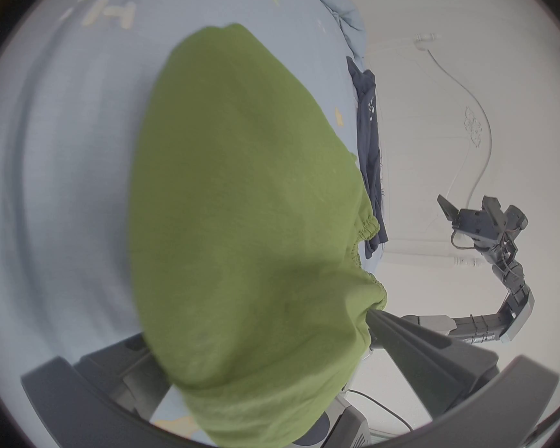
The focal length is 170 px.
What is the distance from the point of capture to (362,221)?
19.1cm

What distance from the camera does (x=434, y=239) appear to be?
25.30 inches

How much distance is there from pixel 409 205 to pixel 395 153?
286 millimetres

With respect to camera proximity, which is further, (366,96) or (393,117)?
(393,117)

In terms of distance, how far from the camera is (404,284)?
0.61m

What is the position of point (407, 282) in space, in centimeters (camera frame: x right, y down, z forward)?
(59.1, 26.8, 61.9)

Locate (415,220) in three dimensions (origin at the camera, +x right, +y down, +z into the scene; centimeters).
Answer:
(69.2, -2.0, 69.8)

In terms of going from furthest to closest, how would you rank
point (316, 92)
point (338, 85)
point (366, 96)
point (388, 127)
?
point (388, 127)
point (366, 96)
point (338, 85)
point (316, 92)

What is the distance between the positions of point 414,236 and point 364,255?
0.55 m

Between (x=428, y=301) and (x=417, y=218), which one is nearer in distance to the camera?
(x=428, y=301)

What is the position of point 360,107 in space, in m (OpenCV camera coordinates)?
(0.228, -0.340, 0.390)

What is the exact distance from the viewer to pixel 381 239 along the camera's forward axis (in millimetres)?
446

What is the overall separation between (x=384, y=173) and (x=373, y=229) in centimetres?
78.1

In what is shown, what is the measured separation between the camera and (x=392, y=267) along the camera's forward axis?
0.73m

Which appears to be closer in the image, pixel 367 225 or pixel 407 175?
pixel 367 225

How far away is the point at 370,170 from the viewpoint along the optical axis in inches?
16.63

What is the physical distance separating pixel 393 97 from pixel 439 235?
31.73 inches

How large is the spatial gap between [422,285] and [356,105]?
789 millimetres

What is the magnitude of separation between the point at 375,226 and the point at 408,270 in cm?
74.8

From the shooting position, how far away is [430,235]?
655 millimetres

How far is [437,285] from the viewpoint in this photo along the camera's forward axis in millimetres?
556

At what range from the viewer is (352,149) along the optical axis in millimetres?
321

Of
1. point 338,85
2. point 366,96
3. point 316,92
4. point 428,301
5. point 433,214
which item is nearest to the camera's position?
point 316,92
